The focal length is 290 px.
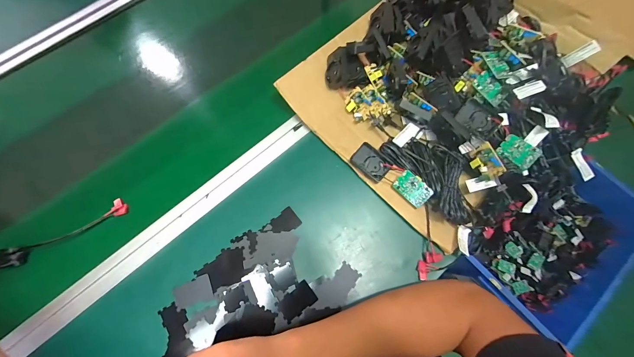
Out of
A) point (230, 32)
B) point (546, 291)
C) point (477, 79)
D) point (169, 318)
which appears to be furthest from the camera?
point (546, 291)

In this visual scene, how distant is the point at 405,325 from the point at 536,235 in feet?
2.791

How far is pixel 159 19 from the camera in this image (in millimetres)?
674

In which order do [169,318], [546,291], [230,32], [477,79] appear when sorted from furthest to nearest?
[546,291]
[230,32]
[477,79]
[169,318]

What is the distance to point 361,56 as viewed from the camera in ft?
1.719

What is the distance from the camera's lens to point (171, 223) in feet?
1.438

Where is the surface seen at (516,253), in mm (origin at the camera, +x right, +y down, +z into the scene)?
(655, 246, 948)

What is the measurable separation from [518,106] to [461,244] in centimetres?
22.9

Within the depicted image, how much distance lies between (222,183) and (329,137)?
18.8 centimetres

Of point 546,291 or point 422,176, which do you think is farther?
point 546,291

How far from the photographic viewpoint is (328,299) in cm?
40.9

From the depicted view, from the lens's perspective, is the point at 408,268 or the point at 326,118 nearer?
the point at 408,268

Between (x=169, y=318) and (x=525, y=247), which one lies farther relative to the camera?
(x=525, y=247)

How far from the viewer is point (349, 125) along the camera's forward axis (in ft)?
1.599

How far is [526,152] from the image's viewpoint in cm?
42.0

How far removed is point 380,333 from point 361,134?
294mm

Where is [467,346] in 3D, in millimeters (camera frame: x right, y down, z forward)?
(170, 190, 326)

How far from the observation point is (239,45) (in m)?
0.788

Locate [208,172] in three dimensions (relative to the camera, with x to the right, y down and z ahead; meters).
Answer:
(-0.206, -0.011, 0.548)

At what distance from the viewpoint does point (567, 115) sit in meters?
0.448

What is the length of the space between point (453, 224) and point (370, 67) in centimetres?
29.0

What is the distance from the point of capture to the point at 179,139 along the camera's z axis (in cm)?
52.3

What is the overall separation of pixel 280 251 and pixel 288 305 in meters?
0.074
